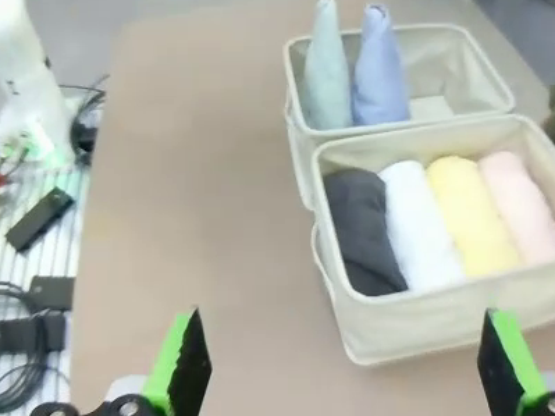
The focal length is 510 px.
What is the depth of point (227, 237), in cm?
65.3
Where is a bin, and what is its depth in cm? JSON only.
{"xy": [408, 323], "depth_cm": 47.2}
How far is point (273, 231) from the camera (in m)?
0.659
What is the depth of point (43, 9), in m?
3.055
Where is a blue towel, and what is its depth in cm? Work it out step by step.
Pixel: (380, 100)
Edge pixels: (355, 66), (401, 63)
Apparent size = √((401 - 355)² + (66 - 63)²) = 46 px
Real size ≈ 6.3 cm
Depth = focal length · real size / apparent size = 510 · 6.3 / 46 = 69.8 cm
